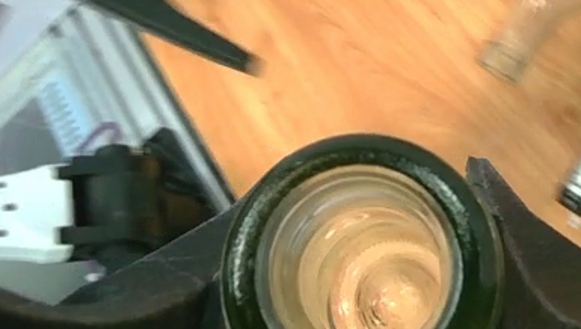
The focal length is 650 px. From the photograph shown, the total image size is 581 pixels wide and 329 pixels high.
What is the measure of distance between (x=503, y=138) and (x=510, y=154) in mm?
15

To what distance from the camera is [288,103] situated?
62.2 cm

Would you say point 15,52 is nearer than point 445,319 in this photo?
No

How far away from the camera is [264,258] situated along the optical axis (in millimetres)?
94

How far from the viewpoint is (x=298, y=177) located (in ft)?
0.31

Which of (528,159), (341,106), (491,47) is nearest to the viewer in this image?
(491,47)

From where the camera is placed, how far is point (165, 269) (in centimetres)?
9.0

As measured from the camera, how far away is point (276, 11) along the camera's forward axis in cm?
64.8

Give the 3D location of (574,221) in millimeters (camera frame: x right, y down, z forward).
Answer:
(216, 45, 475)

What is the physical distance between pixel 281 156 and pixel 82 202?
0.18 meters

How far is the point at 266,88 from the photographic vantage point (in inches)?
25.11

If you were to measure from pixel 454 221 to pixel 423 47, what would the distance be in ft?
1.63

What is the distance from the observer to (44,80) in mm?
783

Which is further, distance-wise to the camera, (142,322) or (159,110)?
(159,110)

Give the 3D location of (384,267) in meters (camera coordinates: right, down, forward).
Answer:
(0.014, 0.015, 0.094)

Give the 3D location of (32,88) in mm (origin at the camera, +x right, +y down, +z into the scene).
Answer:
(-284, -89, 789)

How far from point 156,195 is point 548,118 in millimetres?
320

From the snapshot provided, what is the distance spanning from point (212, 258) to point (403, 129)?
0.48 meters

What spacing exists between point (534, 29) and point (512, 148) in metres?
0.16

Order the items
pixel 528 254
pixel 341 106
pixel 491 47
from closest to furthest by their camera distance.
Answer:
pixel 528 254 → pixel 491 47 → pixel 341 106

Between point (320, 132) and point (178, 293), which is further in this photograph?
point (320, 132)

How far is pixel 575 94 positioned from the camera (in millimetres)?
488

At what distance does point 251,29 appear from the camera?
66.0cm
